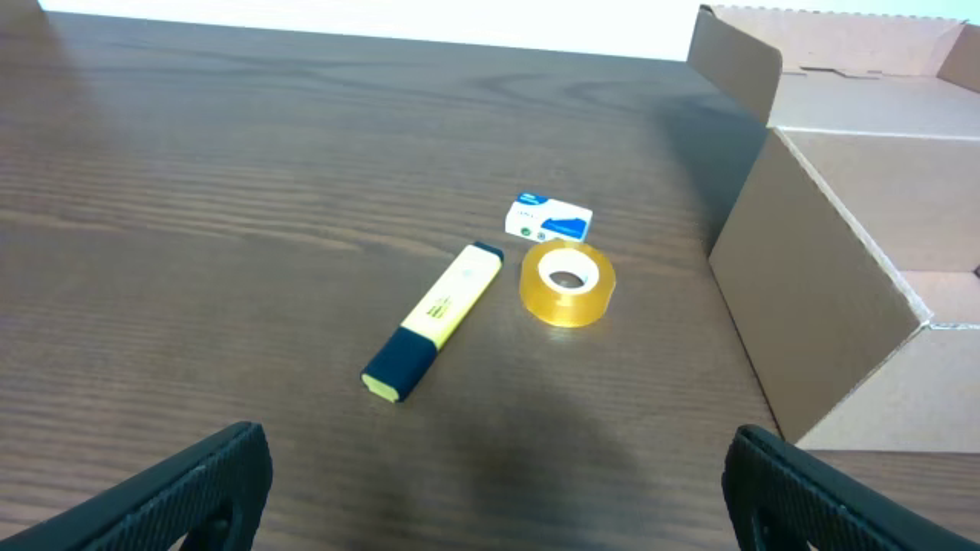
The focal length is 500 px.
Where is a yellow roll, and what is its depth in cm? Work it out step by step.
Location: (567, 306)
Endpoints: (520, 278), (613, 290)
Size in the image = √((613 − 520)² + (290 − 278)²) = 94 px
Physical size ≈ 5.4 cm
Depth = focal length × physical size / size in the image = 500 × 5.4 / 94 = 28.7 cm
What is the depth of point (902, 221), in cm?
30.2
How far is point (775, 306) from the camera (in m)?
0.25
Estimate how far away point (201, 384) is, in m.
0.25
